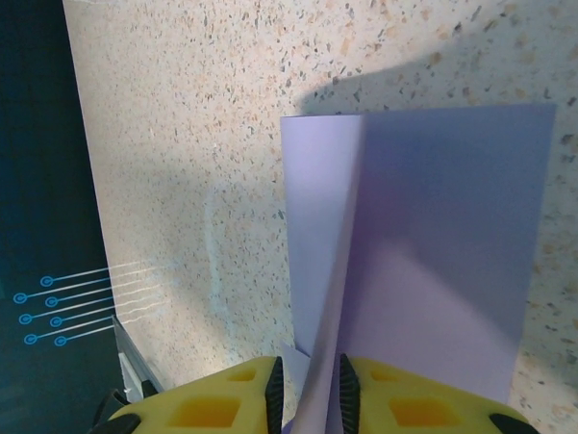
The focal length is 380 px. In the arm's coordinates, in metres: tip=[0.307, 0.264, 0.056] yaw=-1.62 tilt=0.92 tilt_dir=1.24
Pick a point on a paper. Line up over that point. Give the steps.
Paper: pixel (440, 235)
Spot straight below the gripper: (425, 320)
Error right in the picture ≈ 0.004 m
Error up in the picture ≈ 0.028 m
Picture right, in the arm's axes = (cos(yaw), sin(yaw)) = (cos(-1.62), sin(-1.62)) = (-0.049, -0.999)
Picture up, in the arm's axes = (-sin(yaw), cos(yaw)) = (0.999, -0.049)
Move = error right × picture right + error up × picture up = 0.004 × (-0.049, -0.999) + 0.028 × (0.999, -0.049) = (0.028, -0.005) m
Target = tip + move = (0.307, 0.264) + (0.028, -0.005) = (0.335, 0.259) m
Distance to move = √(0.028² + (-0.005)²) = 0.028 m
Lined up before the move (within 0.02 m)? 0.028 ≥ 0.02, so no
